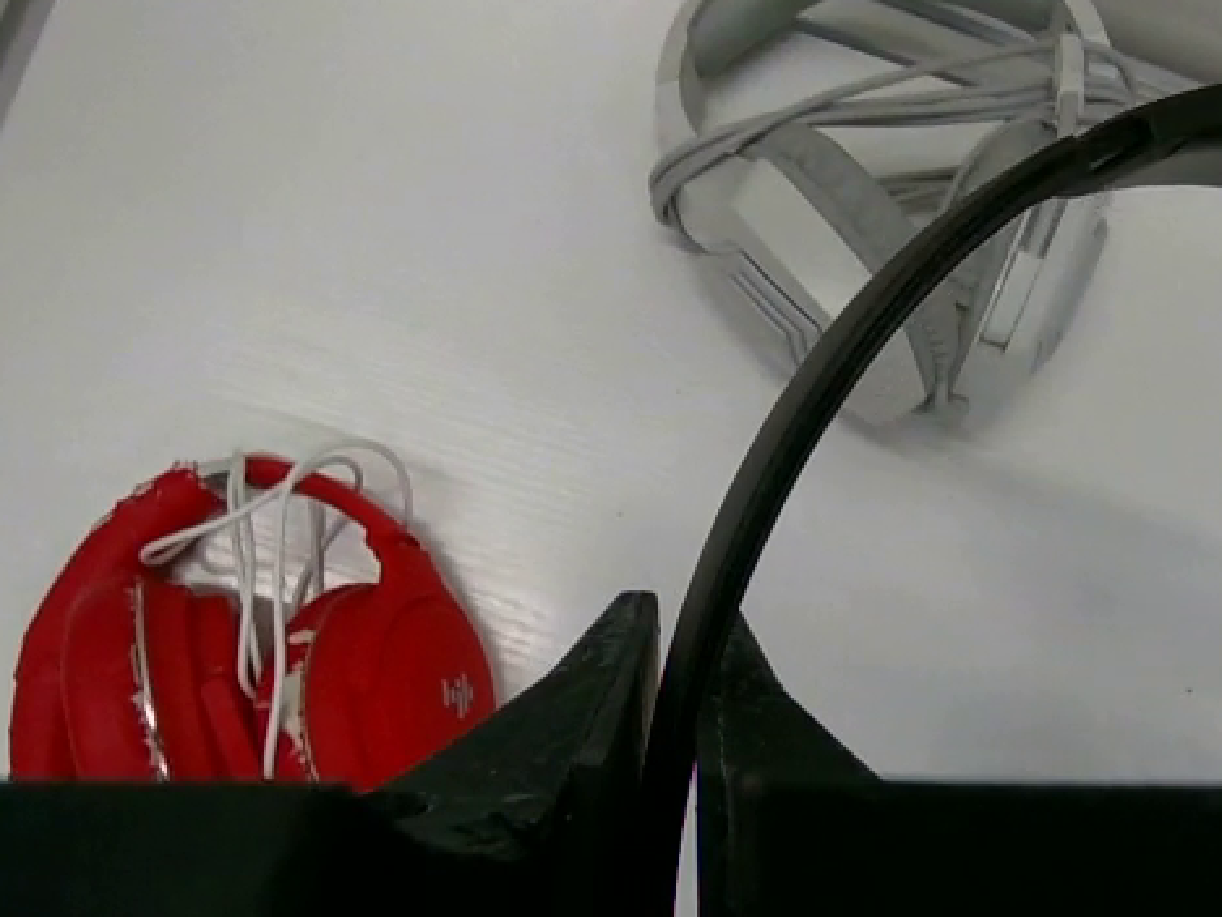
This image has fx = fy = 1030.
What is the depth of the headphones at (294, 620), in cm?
33.5
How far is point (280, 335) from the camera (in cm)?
39.6
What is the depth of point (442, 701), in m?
0.333
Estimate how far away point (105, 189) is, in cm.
39.4
